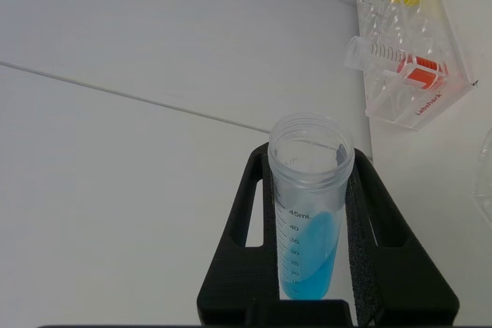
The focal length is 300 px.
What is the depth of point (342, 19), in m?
0.652
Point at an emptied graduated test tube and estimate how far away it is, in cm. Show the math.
Position in the image: (367, 54)
Edges: (347, 49), (443, 78)
Size in the image = √((443 − 347)² + (78 − 49)²) = 100 px
Real size ≈ 10.2 cm
Distance from the camera = focal length × real size ÷ size in the image = 300 × 10.2 ÷ 100 = 30.6 cm
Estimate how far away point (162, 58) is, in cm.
43.7
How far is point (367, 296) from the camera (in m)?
0.076
